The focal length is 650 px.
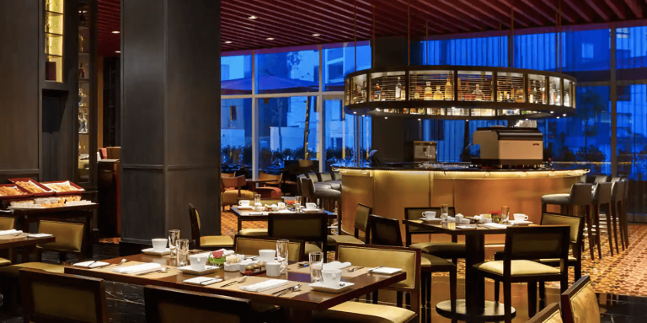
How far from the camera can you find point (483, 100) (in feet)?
29.2

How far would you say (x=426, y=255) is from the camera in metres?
5.48

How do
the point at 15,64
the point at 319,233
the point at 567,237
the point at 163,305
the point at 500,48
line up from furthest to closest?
the point at 500,48
the point at 15,64
the point at 319,233
the point at 567,237
the point at 163,305

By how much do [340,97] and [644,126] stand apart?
6.50 metres

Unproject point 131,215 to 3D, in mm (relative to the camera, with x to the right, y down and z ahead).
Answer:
(-2563, 721, 8703)

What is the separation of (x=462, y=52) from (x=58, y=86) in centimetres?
833

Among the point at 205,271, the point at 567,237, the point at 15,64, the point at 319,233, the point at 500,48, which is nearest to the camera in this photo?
the point at 205,271

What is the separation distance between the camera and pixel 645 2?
10.6m

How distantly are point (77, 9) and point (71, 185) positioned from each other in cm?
265

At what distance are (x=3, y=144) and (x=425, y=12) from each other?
6921 millimetres

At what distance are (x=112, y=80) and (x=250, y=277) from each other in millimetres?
14019

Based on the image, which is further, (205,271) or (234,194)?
(234,194)

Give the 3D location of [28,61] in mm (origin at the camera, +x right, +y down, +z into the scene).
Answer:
(-3810, -1294, 8398)

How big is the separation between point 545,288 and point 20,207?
5.54 metres

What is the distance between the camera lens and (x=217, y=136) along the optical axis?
914 centimetres

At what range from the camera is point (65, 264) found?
6.34 meters

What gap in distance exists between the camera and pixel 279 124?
53.3ft

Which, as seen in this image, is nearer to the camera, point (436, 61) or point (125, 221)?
point (125, 221)

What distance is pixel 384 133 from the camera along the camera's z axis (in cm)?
1341

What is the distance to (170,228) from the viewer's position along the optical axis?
830 cm

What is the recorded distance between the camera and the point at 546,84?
9297mm

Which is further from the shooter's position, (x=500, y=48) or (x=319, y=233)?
(x=500, y=48)

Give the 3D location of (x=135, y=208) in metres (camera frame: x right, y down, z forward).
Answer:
(-2.51, 0.63, 8.68)
